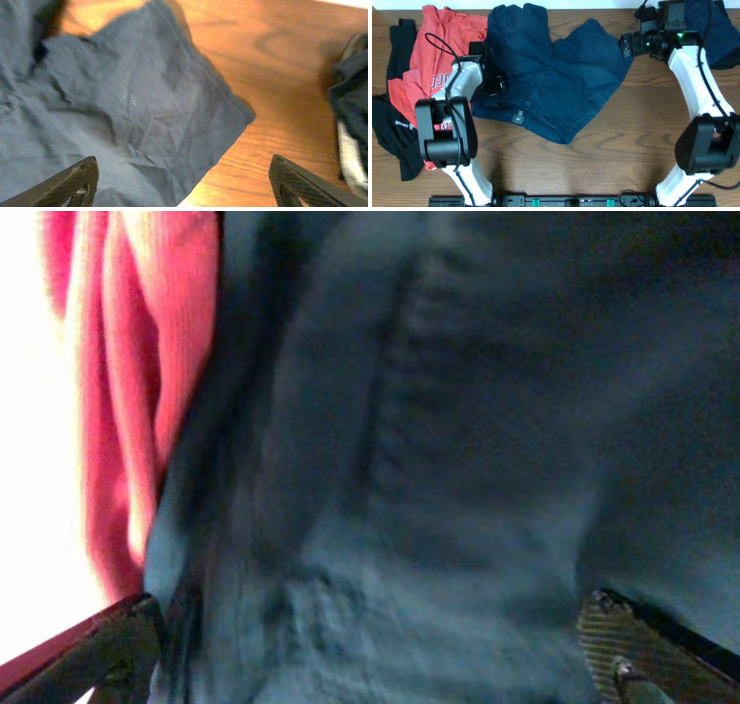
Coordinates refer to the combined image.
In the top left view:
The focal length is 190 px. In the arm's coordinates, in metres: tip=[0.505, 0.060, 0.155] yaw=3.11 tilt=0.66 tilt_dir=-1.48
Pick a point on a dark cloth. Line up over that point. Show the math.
Dark cloth: pixel (351, 115)
Where the gripper would land: (193, 155)
Gap right in the image ≈ 0.178 m
Gap up in the image ≈ 0.047 m
Image right, in the arm's axes = (cos(yaw), sin(yaw)) = (cos(3.11), sin(3.11)) = (-1.000, 0.032)
Image up, in the arm's axes = (-sin(yaw), cos(yaw)) = (-0.032, -1.000)
Move = gap right × image right + gap up × image up = 0.178 × (-1.000, 0.032) + 0.047 × (-0.032, -1.000) = (-0.180, -0.041) m
New position = tip + move = (0.505, 0.060) + (-0.180, -0.041) = (0.325, 0.019) m
Length of the move = √((-0.180)² + (-0.041)²) = 0.185 m
Already lined up (within 0.02 m)? 0.185 ≥ 0.02, so no
